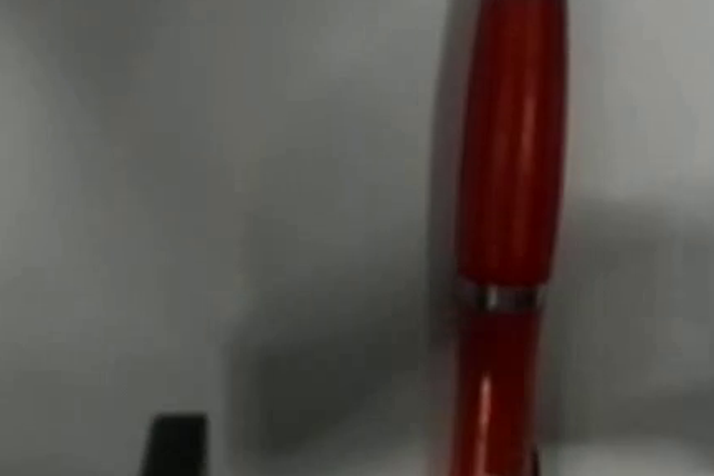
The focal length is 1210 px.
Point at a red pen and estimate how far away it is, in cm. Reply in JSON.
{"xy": [519, 38], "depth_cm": 14.7}
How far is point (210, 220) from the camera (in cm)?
16.0
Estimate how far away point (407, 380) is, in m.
0.171
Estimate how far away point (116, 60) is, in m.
0.152
